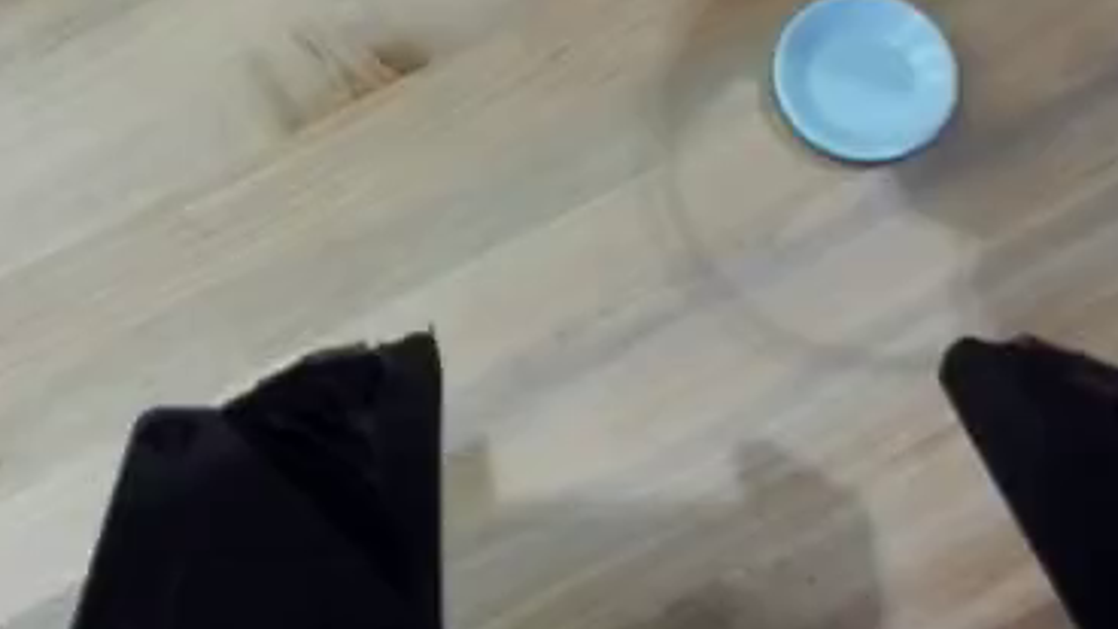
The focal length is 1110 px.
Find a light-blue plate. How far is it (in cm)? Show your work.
Position in the image: (867, 62)
Edges: (773, 77), (958, 77)
Apparent size = 958 − 773 = 185 px
Actual size ≈ 8.0 cm
Depth = focal length × actual size ÷ apparent size = 1110 × 8.0 ÷ 185 = 48.0 cm
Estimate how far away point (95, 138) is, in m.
0.507
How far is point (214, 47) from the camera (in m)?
0.514
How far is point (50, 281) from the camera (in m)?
0.493
